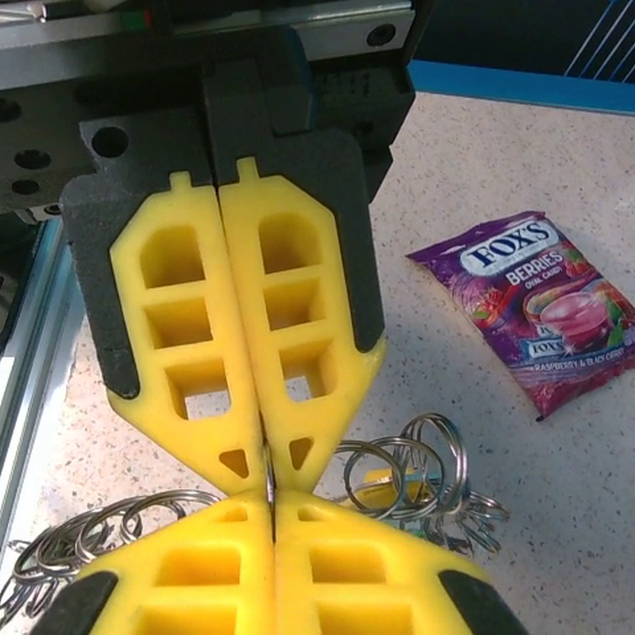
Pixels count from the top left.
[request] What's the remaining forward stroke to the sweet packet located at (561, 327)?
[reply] 0.276 m from the fingertips.
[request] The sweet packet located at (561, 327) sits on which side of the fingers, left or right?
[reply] Looks like right.
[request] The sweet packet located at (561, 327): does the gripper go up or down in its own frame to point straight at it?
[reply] It's down in the gripper's frame.
